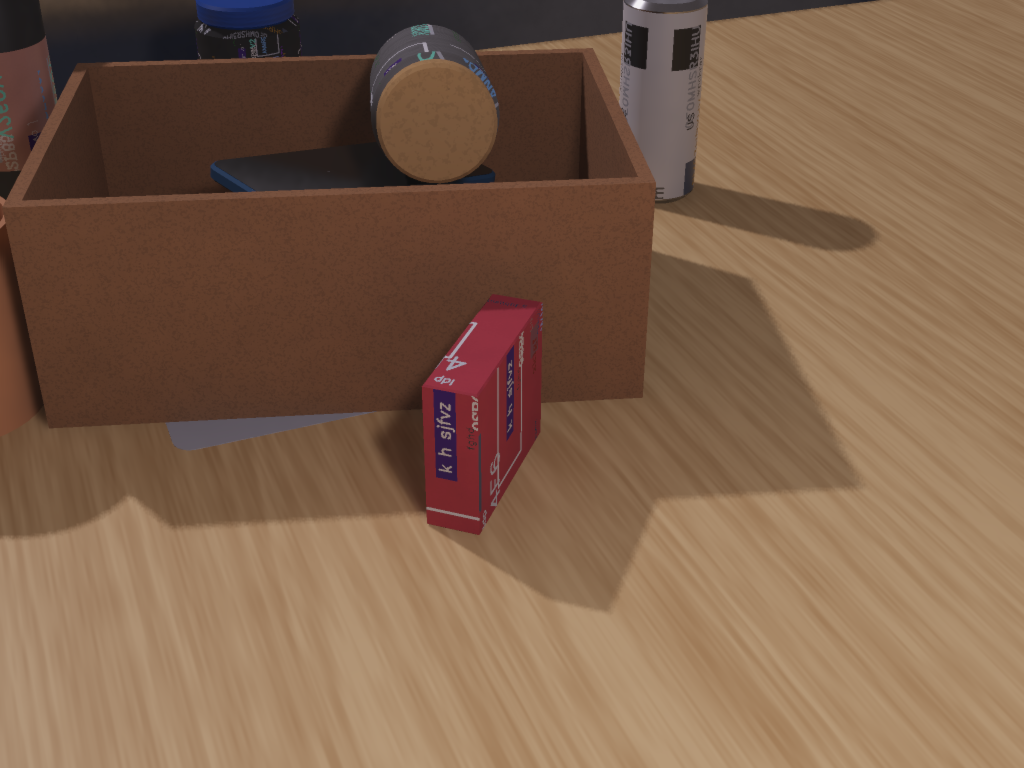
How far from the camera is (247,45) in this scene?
0.95 metres

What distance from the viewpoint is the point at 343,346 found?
2.211 feet

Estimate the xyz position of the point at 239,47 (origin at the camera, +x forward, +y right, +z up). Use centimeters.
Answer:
(94.7, -18.9, 23.3)

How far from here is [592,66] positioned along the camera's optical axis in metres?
0.79

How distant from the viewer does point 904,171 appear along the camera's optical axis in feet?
3.15

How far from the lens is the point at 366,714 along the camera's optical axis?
1.697 feet

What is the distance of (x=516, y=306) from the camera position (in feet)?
2.09

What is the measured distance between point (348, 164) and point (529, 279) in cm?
14.0

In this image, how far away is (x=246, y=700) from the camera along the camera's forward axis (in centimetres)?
52.3

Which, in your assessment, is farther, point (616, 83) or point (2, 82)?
point (616, 83)

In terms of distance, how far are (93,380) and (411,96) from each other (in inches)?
8.24

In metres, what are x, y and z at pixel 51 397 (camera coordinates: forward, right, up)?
(0.673, -0.227, -0.007)

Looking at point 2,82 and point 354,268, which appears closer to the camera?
point 354,268

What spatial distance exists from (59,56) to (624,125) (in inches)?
27.20

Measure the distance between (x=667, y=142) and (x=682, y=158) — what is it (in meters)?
0.02

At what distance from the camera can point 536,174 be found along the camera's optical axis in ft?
2.77

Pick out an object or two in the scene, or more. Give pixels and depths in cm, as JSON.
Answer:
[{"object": "box", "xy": [482, 413], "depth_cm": 58.1}]

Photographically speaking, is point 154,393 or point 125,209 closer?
point 125,209
